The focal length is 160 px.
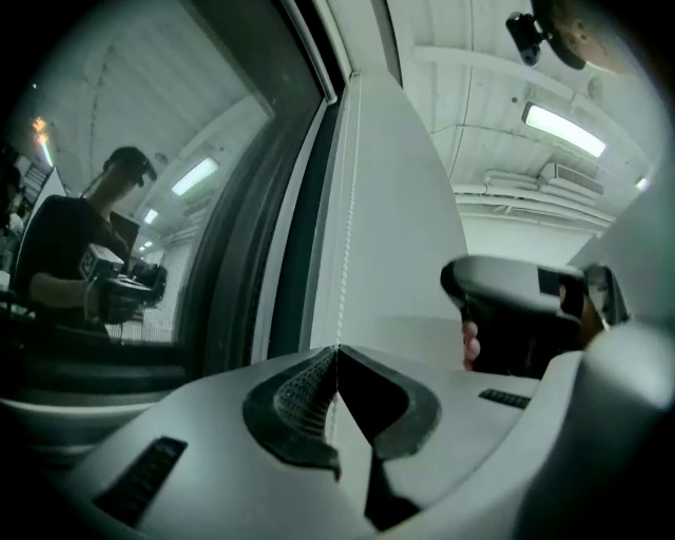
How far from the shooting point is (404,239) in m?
0.23

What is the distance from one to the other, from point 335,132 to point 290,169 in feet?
0.74

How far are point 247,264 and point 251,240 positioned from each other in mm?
33

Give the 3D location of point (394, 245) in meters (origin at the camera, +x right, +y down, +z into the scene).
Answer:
(0.086, -0.036, 0.230)

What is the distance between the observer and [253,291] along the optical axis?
0.609 feet

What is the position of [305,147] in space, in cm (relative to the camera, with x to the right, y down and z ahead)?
(-6.5, -24.9, 27.4)

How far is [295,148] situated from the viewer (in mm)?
257

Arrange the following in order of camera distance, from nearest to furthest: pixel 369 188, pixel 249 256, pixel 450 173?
pixel 249 256 < pixel 369 188 < pixel 450 173

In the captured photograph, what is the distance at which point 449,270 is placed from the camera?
3.83 inches

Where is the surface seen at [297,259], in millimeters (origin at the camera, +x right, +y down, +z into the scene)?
(-59, -14, 233)

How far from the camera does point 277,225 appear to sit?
0.22m

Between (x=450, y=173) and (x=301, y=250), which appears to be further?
(x=450, y=173)

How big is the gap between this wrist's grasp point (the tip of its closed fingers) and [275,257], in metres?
0.16

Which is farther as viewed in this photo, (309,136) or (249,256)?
(309,136)

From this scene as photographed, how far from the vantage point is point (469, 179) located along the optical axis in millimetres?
1479

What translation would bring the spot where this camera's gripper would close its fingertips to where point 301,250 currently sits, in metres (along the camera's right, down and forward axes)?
(-0.063, -0.082, 0.128)

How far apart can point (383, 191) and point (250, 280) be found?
25.7 centimetres

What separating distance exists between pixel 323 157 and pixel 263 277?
11.02 inches

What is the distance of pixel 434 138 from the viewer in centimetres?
114.7

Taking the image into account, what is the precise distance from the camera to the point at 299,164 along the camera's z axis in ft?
0.84

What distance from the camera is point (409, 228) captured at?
0.23 metres

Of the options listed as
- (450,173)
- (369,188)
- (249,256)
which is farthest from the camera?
(450,173)

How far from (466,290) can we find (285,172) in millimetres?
288

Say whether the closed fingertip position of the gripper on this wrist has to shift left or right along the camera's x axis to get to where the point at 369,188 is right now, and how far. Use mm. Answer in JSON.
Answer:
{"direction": "right", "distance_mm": 52}

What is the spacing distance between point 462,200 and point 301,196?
1962 millimetres

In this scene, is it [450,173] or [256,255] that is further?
[450,173]
